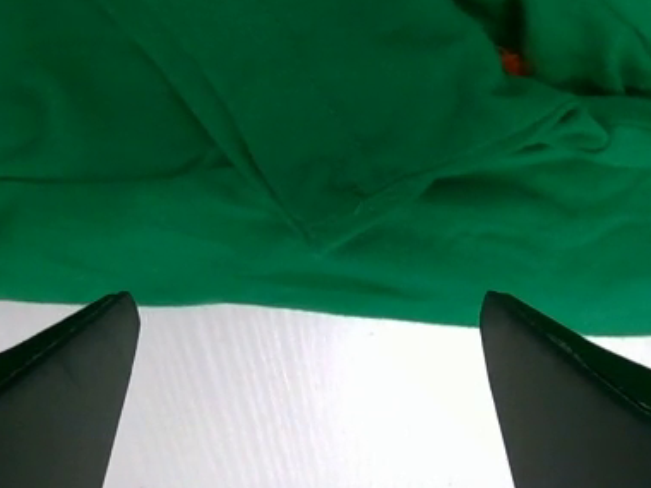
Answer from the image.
how far forward must the claw go to be level with the green cloth at (170, 57)
Roughly is fine.
Answer:
0.05 m
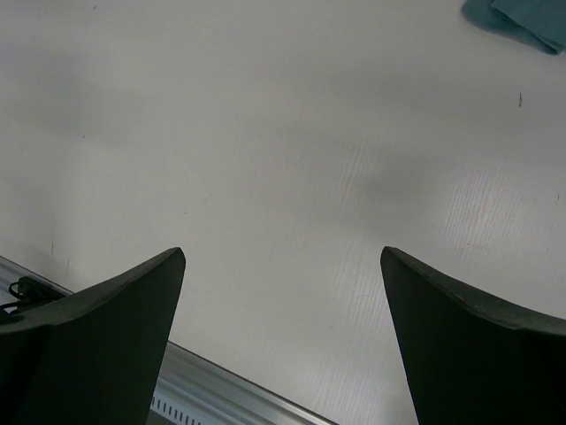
how far forward must the claw go to be level with the green cloth at (535, 22)
Roughly is fine.
Answer:
0.24 m
